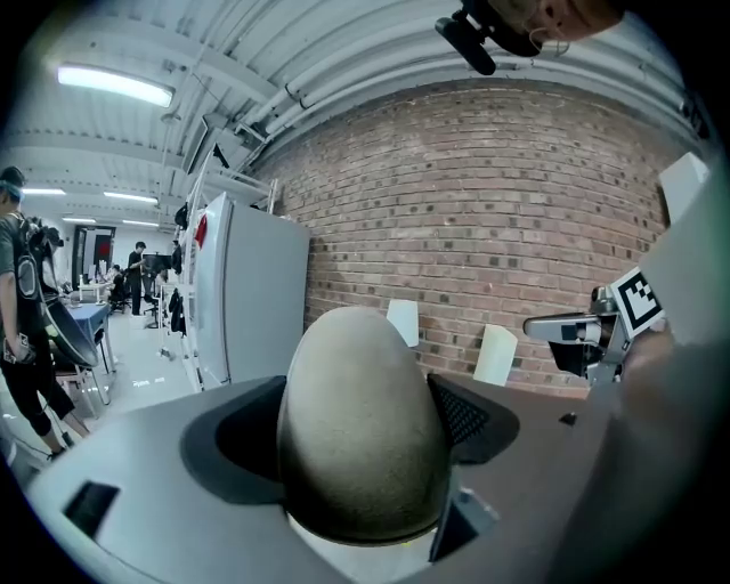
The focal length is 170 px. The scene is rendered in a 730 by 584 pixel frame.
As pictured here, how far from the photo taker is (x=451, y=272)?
717 mm

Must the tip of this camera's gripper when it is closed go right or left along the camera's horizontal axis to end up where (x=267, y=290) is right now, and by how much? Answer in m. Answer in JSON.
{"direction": "left", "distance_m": 0.514}

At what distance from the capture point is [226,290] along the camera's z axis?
0.64 metres

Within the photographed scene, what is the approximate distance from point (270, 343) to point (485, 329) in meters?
1.06

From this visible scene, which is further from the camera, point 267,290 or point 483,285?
point 267,290

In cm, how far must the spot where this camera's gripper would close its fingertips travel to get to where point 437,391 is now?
4.4

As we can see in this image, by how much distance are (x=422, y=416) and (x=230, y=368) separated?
0.95 meters

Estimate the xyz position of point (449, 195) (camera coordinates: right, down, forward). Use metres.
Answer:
(0.406, -0.456, 0.702)

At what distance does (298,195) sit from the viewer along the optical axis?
122.7 cm

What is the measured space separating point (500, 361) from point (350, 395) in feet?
1.85

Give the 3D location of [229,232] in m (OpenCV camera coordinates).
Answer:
(-0.588, -0.261, 0.617)

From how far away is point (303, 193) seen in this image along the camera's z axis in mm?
1193

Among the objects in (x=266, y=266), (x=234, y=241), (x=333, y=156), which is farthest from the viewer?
(x=333, y=156)

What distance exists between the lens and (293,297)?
3.257 feet

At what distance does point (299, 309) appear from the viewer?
1040 millimetres

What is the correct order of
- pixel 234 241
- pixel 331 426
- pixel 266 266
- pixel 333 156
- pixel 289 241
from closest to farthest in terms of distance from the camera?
pixel 331 426 → pixel 234 241 → pixel 266 266 → pixel 289 241 → pixel 333 156

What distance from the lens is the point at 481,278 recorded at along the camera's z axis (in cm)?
65.1

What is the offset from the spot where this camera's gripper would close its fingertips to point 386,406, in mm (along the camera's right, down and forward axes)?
(1, -3, -44)

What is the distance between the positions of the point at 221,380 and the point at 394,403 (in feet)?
3.16

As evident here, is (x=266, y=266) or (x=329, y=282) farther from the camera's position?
(x=329, y=282)

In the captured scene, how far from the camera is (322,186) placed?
3.603 ft

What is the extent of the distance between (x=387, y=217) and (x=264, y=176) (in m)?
1.69

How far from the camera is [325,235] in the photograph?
1.08 meters

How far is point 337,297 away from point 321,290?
0.14 metres

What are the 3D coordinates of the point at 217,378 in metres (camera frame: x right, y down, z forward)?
(-0.721, 0.426, 0.635)

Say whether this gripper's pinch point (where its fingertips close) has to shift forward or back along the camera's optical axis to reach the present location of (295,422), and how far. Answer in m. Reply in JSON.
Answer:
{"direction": "back", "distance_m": 0.048}

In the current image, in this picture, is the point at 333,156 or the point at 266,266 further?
the point at 333,156
